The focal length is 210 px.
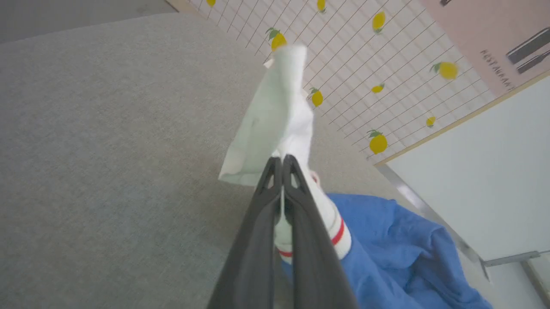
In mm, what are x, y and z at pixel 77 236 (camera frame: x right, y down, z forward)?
(-134, 62, 138)

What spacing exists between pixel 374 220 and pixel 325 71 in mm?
685

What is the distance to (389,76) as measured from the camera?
2.493 ft

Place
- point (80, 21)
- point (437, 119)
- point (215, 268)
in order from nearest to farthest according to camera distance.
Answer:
point (215, 268), point (80, 21), point (437, 119)

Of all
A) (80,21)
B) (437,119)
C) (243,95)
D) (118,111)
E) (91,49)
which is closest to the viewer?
(118,111)

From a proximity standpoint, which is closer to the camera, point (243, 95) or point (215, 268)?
point (215, 268)

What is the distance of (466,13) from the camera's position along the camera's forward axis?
58.5 centimetres

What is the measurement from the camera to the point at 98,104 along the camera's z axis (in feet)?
0.635

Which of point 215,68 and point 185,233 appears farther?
point 215,68

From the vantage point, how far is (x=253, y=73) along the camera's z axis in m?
0.364

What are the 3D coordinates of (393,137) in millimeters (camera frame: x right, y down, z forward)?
(512, -37, 885)

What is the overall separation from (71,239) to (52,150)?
0.071 m

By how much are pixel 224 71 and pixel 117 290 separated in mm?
285

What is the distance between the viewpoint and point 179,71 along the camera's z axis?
0.273m

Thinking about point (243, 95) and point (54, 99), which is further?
point (243, 95)

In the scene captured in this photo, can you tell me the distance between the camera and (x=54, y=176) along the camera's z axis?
14.8 centimetres

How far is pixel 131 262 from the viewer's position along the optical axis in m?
0.147

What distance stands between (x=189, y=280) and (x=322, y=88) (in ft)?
2.768

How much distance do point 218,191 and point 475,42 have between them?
872mm

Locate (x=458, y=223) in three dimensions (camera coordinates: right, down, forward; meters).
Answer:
(1.141, 0.477, 1.243)

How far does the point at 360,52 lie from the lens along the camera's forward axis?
0.750 metres

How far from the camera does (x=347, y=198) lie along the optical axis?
0.280m

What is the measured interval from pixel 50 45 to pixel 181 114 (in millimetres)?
147
